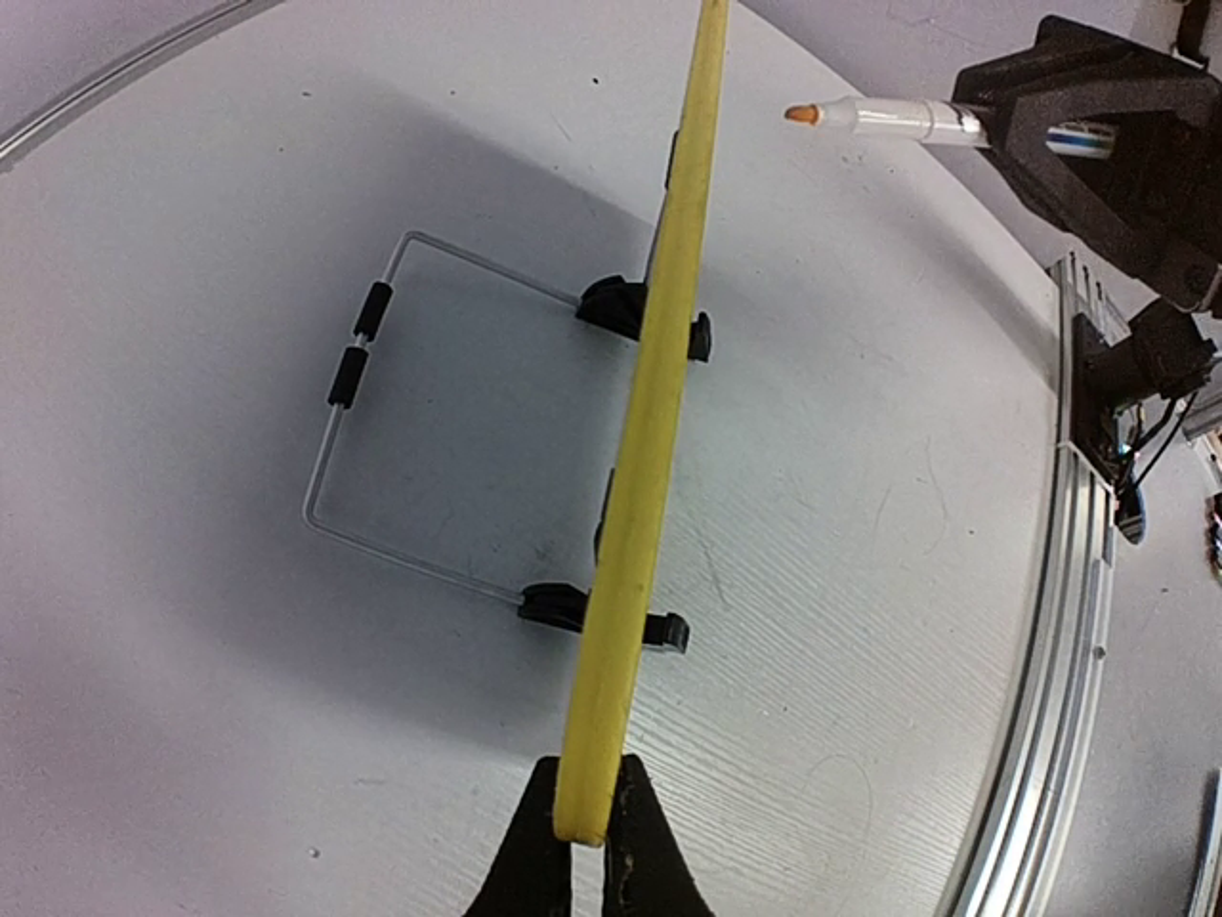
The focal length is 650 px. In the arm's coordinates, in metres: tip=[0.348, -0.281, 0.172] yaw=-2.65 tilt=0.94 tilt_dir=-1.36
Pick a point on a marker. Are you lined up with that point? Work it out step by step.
Marker: pixel (909, 119)
Spot straight below the gripper: (450, 746)
Error right in the image ~ 0.053 m
Error up in the image ~ 0.121 m
Image right, in the arm's axes = (cos(yaw), sin(yaw)) = (cos(-2.65), sin(-2.65)) = (-0.882, -0.472)
Image up, in the arm's axes = (-sin(yaw), cos(yaw)) = (0.472, -0.882)
Move = error right * image right + error up * image up = 0.053 * (-0.882, -0.472) + 0.121 * (0.472, -0.882) = (0.010, -0.132) m
Goal = tip + move = (0.348, -0.281) + (0.010, -0.132) = (0.358, -0.413) m
Length of the move = sqrt(0.010**2 + (-0.132)**2) = 0.132 m
Lined up (within 0.02 m)? 0.132 >= 0.02, so no
